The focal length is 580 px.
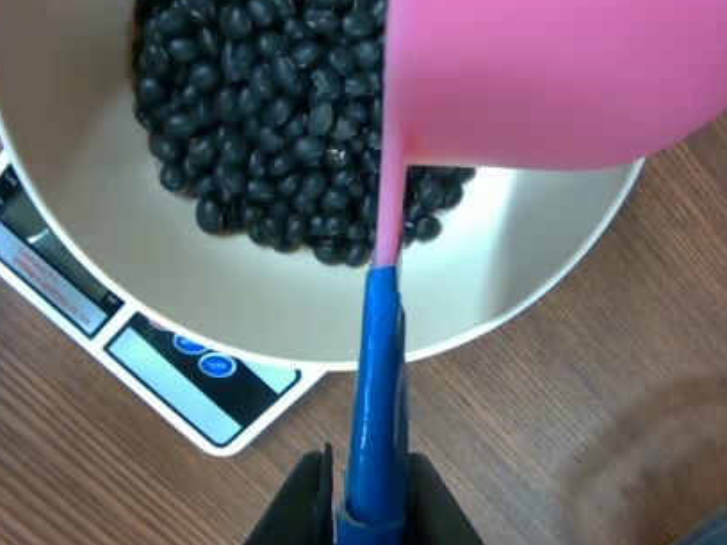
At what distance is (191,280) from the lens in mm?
173

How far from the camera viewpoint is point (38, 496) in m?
0.281

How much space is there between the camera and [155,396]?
250 mm

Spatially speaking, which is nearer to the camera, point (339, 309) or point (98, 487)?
point (339, 309)

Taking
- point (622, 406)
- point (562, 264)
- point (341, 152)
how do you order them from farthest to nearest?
point (622, 406)
point (341, 152)
point (562, 264)

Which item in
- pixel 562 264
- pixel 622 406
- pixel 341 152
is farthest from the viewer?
pixel 622 406

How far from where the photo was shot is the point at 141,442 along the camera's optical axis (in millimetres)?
274

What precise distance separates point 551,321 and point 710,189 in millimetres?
89

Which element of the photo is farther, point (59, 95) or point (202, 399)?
point (202, 399)

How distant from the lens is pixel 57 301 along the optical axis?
0.789 ft

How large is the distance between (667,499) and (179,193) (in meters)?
0.269

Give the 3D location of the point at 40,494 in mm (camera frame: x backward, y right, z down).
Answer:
(-280, -157, 108)

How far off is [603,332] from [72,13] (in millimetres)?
239

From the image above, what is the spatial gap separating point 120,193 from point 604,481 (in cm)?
25.3

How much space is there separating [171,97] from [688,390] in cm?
25.7

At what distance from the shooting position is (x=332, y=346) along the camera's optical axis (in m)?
0.164

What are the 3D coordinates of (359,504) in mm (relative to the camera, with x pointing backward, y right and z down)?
(-72, -1, 29)

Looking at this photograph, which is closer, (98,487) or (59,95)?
(59,95)

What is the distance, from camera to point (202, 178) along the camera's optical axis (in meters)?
0.190

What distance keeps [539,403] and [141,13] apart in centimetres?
22.8

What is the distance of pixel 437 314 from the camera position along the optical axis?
168 millimetres

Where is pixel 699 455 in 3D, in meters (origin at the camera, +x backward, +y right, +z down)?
(-0.277, 0.163, 0.089)

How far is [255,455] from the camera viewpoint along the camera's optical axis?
0.904 ft
